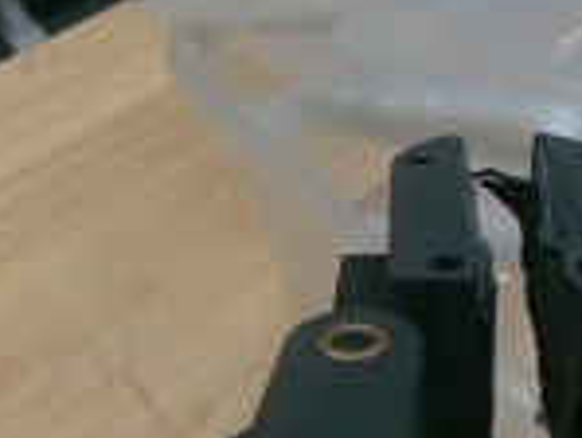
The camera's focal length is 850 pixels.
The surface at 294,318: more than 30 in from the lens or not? No
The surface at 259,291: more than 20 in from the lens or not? No
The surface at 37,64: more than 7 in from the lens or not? Yes
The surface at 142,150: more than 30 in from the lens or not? No
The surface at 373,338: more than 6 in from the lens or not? No
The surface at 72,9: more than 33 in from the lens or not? Yes
